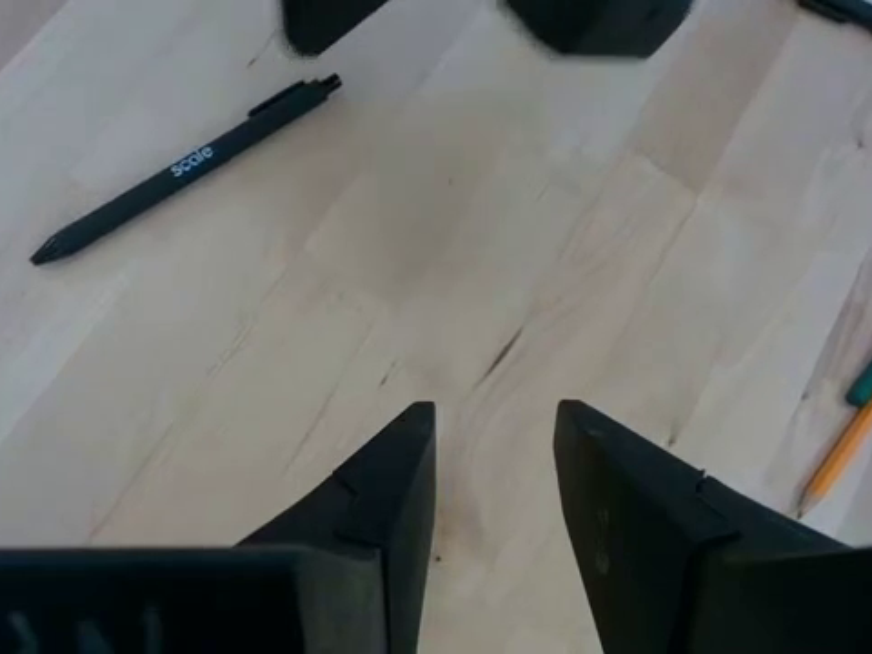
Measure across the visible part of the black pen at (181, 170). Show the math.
Actual span: about 14.6 cm
Edges: (34, 261), (336, 76)
Span in the image = sqrt((336 - 34)^2 + (261 - 76)^2) = 354 px
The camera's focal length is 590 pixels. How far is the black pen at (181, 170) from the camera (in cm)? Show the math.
Depth = focal length * actual span / span in the image = 590 * 14.6 / 354 = 24.3 cm
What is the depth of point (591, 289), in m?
0.274
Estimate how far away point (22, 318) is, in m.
0.226
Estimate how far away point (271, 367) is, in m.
0.241
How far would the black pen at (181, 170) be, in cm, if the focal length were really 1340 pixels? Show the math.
Depth = focal length * actual span / span in the image = 1340 * 14.6 / 354 = 55.3 cm
